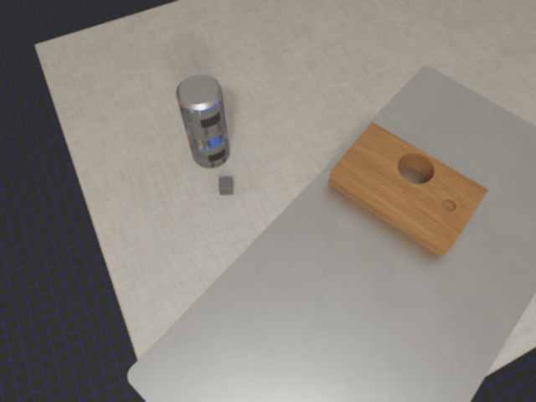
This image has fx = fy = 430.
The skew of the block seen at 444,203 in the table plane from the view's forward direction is 52 deg.
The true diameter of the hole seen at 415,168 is 5 centimeters.
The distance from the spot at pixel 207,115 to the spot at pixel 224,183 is 11 centimeters.
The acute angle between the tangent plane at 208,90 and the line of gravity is 90 deg.
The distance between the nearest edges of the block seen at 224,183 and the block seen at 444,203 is 13 centimeters.
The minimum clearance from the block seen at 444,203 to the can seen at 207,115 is 14 centimeters.
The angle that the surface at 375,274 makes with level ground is 0 deg.
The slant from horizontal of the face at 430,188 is 0 deg.
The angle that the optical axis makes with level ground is 62 deg.
